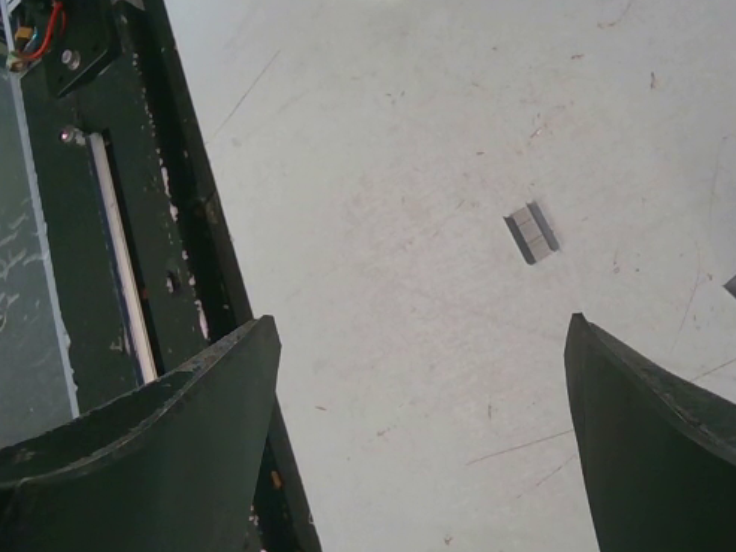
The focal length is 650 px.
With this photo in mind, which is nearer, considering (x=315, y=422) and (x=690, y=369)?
(x=690, y=369)

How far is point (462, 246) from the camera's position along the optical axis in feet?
1.018

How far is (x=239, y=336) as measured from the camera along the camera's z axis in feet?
0.427

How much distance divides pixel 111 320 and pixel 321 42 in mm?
223

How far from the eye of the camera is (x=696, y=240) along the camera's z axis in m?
0.253

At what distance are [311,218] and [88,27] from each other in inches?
9.84

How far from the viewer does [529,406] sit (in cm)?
28.5

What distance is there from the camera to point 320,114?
0.367 meters

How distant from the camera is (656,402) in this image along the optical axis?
91 millimetres

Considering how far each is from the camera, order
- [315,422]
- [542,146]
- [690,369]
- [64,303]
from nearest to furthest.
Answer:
[690,369], [542,146], [315,422], [64,303]

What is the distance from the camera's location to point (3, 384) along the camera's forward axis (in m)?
0.490

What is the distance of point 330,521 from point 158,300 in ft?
0.582

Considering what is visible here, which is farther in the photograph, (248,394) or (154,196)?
(154,196)

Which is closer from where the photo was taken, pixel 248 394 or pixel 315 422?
pixel 248 394

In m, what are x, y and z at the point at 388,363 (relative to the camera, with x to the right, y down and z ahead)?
(0.011, 0.044, 0.326)

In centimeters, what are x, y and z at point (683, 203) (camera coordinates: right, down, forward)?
(13.2, -3.0, 25.8)

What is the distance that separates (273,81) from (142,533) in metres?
0.342

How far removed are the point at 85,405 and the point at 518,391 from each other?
0.293 metres

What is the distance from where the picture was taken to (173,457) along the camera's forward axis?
0.090 metres

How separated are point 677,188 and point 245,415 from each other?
0.213 metres

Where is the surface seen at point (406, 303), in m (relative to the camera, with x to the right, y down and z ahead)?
(0.020, 0.014, 0.324)

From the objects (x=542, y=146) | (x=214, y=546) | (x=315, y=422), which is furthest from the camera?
(x=315, y=422)

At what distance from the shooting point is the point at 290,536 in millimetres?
353
